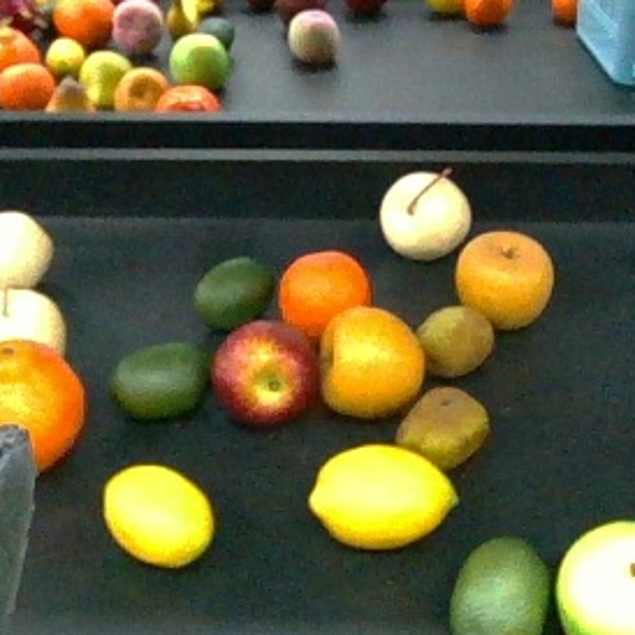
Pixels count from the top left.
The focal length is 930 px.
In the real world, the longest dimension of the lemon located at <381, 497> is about 97 millimetres.
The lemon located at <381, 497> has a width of 66 millimetres.
